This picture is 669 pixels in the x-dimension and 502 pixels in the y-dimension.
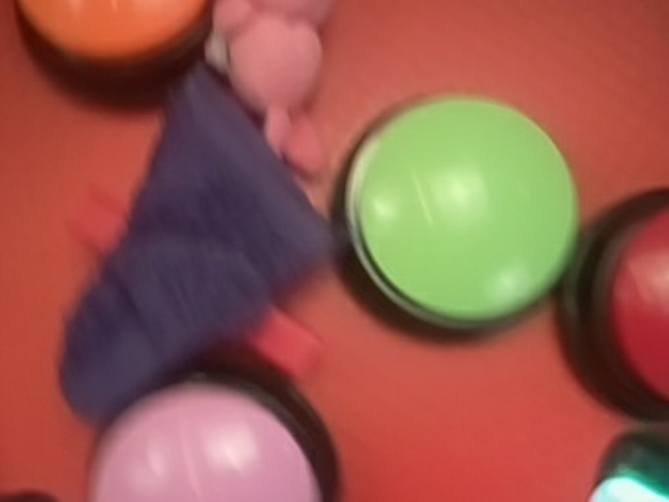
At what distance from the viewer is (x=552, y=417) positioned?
0.234m

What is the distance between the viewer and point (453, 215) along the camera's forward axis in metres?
0.207

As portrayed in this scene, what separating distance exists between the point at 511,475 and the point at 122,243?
15.6 cm

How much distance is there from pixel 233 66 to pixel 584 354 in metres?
0.156

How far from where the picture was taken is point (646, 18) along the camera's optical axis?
25.7cm

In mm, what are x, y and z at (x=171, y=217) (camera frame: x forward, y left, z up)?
(196, 48, 10)

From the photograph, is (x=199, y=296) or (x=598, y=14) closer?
(x=199, y=296)

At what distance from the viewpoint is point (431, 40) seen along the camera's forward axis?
0.253m

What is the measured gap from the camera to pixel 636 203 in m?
0.227

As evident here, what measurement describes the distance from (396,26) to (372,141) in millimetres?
64

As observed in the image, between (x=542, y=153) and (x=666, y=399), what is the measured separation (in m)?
0.092

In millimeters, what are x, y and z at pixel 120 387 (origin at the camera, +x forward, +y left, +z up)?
(197, 66, -41)

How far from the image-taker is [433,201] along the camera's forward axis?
20.7 cm

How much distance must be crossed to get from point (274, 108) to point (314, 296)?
0.067m

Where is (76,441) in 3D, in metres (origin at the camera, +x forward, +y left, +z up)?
(0.236, 0.095, -0.070)

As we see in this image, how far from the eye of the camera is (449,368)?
23.5cm

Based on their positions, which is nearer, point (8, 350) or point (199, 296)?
point (199, 296)

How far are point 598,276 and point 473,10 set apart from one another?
0.114 metres

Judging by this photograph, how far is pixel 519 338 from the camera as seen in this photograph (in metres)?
0.237

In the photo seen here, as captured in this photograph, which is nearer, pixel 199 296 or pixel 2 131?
pixel 199 296

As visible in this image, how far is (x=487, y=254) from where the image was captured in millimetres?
206
